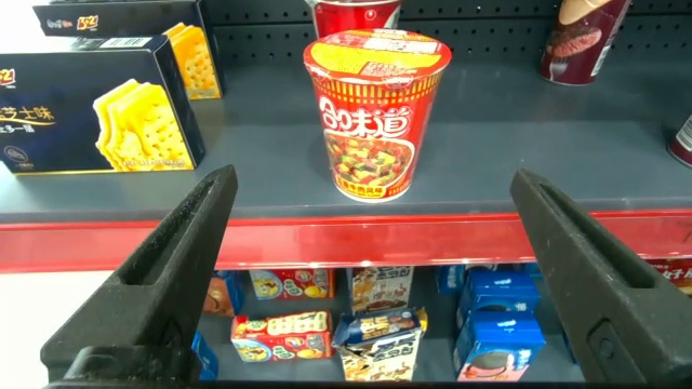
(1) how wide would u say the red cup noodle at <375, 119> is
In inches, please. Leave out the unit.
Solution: 2.8
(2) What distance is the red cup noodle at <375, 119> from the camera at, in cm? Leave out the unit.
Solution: 20.4
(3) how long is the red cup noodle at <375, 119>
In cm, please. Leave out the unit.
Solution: 11.2
